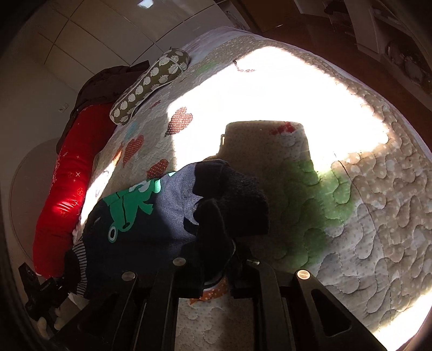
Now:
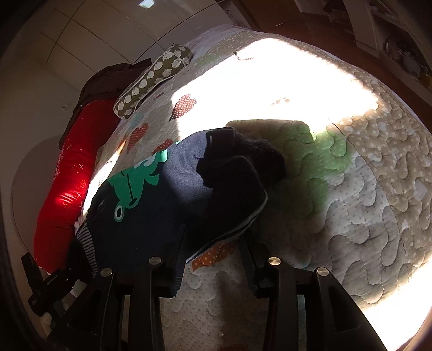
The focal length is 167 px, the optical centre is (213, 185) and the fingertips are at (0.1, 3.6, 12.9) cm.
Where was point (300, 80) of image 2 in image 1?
[305, 101]
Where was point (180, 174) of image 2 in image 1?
[174, 210]
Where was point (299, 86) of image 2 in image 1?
[305, 110]
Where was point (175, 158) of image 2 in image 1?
[168, 193]
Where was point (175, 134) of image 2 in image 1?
[170, 153]
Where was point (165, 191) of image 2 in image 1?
[157, 223]
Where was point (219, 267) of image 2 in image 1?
[214, 303]
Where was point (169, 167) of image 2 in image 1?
[162, 203]
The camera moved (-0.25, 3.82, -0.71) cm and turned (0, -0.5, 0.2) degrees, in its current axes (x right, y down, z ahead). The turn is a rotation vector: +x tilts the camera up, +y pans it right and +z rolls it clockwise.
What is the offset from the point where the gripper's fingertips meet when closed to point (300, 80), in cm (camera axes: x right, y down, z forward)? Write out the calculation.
Same point in image 1: (305, 101)
Lens distortion: too large to triangulate
Estimated depth ≈ 15.9 cm
Right of the camera ≈ 11.0 cm
Down from the camera ≈ -13.4 cm
Offset = (right, down, depth) - fingertips = (11.0, -13.4, 15.9) - (0.1, 3.6, 12.9) = (10.9, -17.0, 3.0) cm
Would the fingertips close on that exact spot? no
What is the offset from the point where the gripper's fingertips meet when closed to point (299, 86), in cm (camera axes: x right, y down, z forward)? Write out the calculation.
Same point in image 1: (305, 110)
Lens distortion: too large to triangulate
Estimated depth ≈ 15.6 cm
Right of the camera ≈ 10.5 cm
Down from the camera ≈ -12.0 cm
Offset = (right, down, depth) - fingertips = (10.5, -12.0, 15.6) - (0.1, 3.6, 12.9) = (10.4, -15.6, 2.7) cm
Would the fingertips close on that exact spot? no
